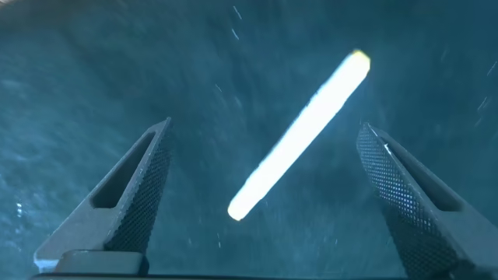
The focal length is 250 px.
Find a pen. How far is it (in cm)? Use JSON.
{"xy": [299, 133], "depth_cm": 18.1}
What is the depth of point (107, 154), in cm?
20.7
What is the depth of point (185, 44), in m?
0.17
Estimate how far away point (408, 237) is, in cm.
8.9
